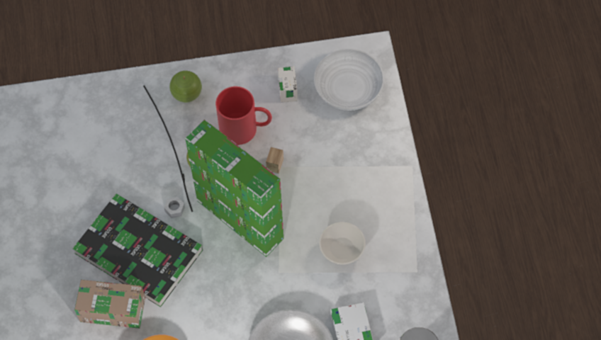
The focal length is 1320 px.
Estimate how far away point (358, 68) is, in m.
3.013
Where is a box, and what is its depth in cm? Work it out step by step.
Location: (110, 304)
Edge pixels: (77, 300), (143, 307)
Apparent size = sqrt((143 - 77)**2 + (307 - 300)**2) = 66 px
Actual size ~ 13.6 cm
Depth = focal length * actual size / apparent size = 1320 * 13.6 / 66 = 272.0 cm
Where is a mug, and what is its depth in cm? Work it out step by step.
Location: (239, 115)
Edge pixels: (218, 94), (255, 131)
Apparent size = sqrt((255 - 218)**2 + (131 - 94)**2) = 52 px
Actual size ~ 11.8 cm
Depth = focal length * actual size / apparent size = 1320 * 11.8 / 52 = 299.5 cm
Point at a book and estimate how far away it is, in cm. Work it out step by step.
Location: (138, 249)
Edge pixels: (93, 221), (182, 277)
Apparent size = sqrt((182 - 93)**2 + (277 - 221)**2) = 105 px
Actual size ~ 23.4 cm
Depth = focal length * actual size / apparent size = 1320 * 23.4 / 105 = 294.2 cm
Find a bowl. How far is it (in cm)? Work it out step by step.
Location: (349, 79)
Edge pixels: (314, 79), (383, 79)
Apparent size = 383 - 314 = 69 px
Actual size ~ 15.7 cm
Depth = focal length * actual size / apparent size = 1320 * 15.7 / 69 = 300.3 cm
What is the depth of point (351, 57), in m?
3.011
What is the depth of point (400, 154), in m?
2.920
